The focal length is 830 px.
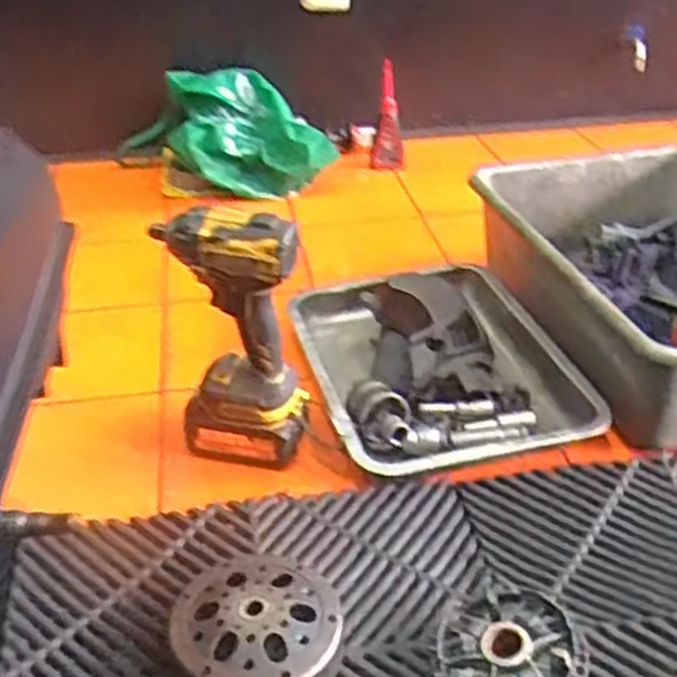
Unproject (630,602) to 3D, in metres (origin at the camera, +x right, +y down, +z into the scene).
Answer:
(0.231, 0.209, 0.666)

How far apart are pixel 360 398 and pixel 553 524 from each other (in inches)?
8.78

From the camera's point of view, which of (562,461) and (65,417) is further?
(65,417)

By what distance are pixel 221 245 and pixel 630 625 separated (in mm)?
439

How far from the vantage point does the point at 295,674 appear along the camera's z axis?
1.923 feet

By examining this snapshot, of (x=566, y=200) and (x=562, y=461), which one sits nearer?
(x=562, y=461)

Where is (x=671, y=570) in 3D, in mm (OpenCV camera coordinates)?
(276, 193, 698)

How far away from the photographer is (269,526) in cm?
74.6

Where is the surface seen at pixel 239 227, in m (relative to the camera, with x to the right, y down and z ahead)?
(-0.082, -0.092, 0.689)

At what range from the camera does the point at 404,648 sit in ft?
2.114

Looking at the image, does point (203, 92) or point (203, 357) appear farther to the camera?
point (203, 92)

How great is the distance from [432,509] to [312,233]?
643 millimetres

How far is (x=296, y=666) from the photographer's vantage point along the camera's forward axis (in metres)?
0.589

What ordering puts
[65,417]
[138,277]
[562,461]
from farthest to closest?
[138,277], [65,417], [562,461]

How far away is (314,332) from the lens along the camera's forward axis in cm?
98.0

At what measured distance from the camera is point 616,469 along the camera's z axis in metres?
0.787

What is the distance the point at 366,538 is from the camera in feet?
2.395

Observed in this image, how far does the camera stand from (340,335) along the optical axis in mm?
981

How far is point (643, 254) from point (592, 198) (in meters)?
0.136

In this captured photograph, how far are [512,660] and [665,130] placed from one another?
114.1 cm

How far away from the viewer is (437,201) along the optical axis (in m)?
1.419

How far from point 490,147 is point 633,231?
486mm

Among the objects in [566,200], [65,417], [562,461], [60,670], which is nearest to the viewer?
[60,670]
